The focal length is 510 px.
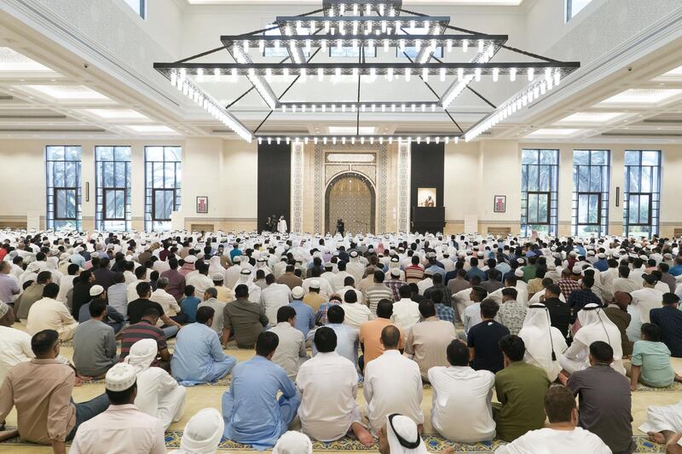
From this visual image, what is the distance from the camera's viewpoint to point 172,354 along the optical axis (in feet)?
15.3

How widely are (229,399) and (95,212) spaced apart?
20797 millimetres

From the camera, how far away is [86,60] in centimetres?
988

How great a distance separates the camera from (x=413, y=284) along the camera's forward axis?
5.95m

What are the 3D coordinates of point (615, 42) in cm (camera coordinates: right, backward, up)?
(550, -1016, 371)

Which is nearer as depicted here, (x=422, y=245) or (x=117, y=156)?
(x=422, y=245)

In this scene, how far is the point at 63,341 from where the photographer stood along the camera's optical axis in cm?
590

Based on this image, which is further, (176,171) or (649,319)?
(176,171)

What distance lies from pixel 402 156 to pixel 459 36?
14527 millimetres

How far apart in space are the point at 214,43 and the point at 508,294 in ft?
50.5

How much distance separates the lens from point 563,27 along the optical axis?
1364cm

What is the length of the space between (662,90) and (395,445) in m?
14.2

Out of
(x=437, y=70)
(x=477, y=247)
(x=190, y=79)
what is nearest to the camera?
(x=437, y=70)

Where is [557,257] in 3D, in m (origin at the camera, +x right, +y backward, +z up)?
(4.18, -9.76, -0.59)

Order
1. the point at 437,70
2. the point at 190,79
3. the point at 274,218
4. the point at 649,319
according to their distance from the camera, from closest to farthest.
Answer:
the point at 649,319
the point at 437,70
the point at 190,79
the point at 274,218

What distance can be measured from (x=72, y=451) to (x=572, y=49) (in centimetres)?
1340

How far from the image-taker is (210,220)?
20359mm

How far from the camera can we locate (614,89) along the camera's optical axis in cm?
1172

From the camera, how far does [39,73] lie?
11.4 meters

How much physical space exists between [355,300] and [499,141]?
17.1 metres

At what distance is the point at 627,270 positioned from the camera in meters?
6.82

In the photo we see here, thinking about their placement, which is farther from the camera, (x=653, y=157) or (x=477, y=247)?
(x=653, y=157)

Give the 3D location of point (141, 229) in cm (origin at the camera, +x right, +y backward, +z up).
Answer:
(-853, -2158, -11)
